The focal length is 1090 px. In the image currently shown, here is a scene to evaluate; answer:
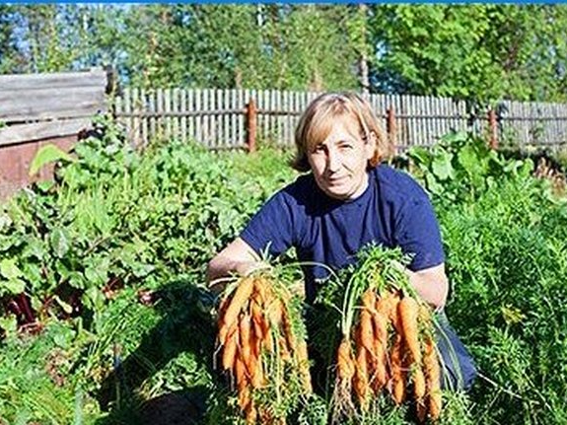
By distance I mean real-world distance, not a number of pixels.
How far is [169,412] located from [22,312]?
1.41 meters

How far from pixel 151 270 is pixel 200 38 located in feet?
57.3

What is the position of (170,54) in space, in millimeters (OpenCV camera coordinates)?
(-2340, -3255, 22413)

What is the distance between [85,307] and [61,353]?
1.41 ft

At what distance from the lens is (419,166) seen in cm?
671

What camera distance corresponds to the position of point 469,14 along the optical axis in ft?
80.7

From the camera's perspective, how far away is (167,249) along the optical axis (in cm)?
531

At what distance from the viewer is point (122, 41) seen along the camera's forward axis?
22159 mm

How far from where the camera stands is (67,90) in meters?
11.6

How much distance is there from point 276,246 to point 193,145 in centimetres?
977

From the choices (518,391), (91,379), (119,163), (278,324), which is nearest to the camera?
(278,324)

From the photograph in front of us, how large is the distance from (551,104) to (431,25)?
127 inches

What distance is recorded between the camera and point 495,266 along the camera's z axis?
11.9ft

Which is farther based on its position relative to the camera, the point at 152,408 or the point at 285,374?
the point at 152,408

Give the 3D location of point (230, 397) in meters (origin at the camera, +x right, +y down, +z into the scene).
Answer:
(-0.14, 0.49, 2.88)

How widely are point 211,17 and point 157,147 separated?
31.4 ft

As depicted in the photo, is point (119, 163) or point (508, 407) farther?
point (119, 163)

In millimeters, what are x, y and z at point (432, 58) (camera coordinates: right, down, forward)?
(3297, -3406, 24076)

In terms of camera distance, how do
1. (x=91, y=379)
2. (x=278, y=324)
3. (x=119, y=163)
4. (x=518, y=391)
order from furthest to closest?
1. (x=119, y=163)
2. (x=91, y=379)
3. (x=518, y=391)
4. (x=278, y=324)

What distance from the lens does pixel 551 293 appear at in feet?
11.0

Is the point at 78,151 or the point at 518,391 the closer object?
the point at 518,391

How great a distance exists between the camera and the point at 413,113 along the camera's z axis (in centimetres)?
2065

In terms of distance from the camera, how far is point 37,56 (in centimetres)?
1728
